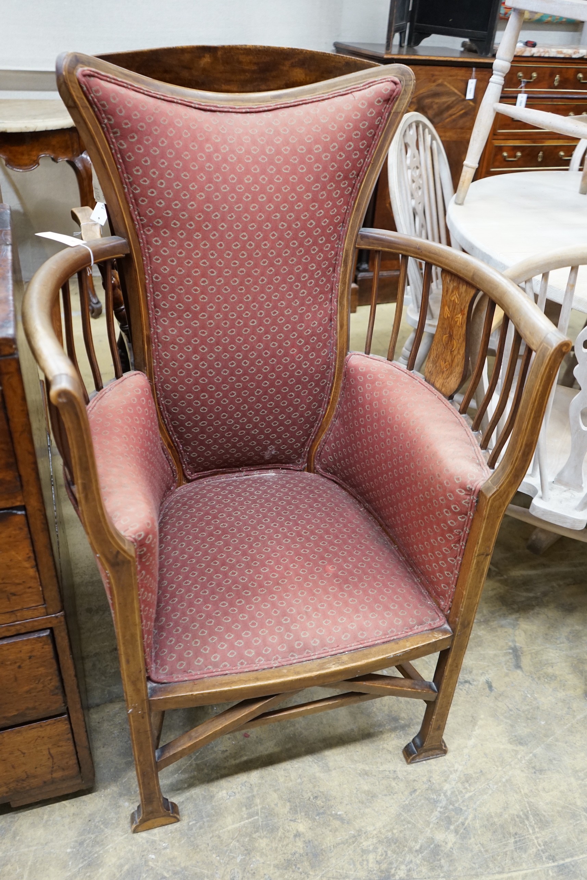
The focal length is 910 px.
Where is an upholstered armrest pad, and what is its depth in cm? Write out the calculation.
Location: (132, 478)
Opposite edges: (121, 378), (148, 665)
Apparent span = √((148 - 121)² + (665 - 378)²) = 288 px
Actual span ≈ 44.7 cm
Depth = focal length × actual span / apparent span = 910 × 44.7 / 288 = 141.2 cm
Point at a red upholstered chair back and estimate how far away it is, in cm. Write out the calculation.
Location: (237, 247)
Opposite edges: (229, 96), (251, 466)
Apparent span = √((251 - 229)² + (466 - 96)²) = 371 px
Actual span ≈ 64.3 cm
Depth = focal length × actual span / apparent span = 910 × 64.3 / 371 = 157.7 cm
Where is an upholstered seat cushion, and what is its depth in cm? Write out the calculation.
Location: (275, 577)
Opposite edges: (161, 580), (414, 575)
Apparent span = √((414 - 161)² + (580 - 575)²) = 253 px
Actual span ≈ 41.7 cm
Depth = focal length × actual span / apparent span = 910 × 41.7 / 253 = 150.0 cm
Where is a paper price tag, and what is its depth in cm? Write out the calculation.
Location: (66, 241)
Opposite edges: (35, 232), (93, 255)
Apparent span = √((93 - 35)² + (255 - 232)²) = 62 px
Actual span ≈ 10.4 cm
Depth = focal length × actual span / apparent span = 910 × 10.4 / 62 = 152.6 cm
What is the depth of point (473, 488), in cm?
139.1
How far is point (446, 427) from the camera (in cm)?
149.0
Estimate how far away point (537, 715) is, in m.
1.83
